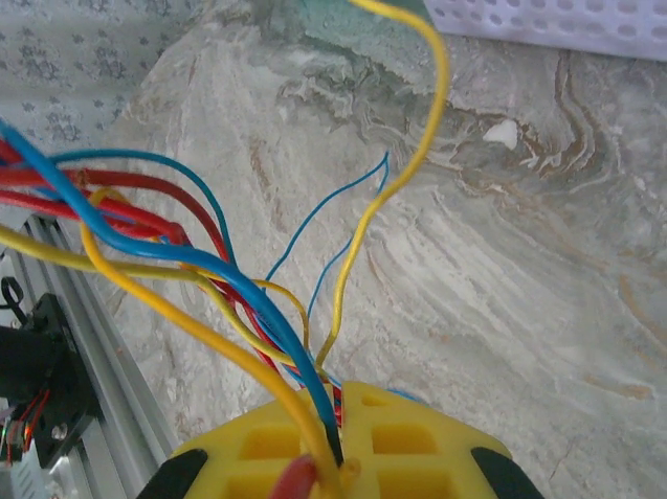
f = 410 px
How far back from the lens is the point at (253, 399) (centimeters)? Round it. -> 27 cm
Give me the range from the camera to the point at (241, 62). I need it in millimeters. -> 447 mm
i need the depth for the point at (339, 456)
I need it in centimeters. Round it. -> 6 cm
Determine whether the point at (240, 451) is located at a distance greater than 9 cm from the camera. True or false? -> false
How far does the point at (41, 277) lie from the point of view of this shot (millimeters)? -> 511 mm
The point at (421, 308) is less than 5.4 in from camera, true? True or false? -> false
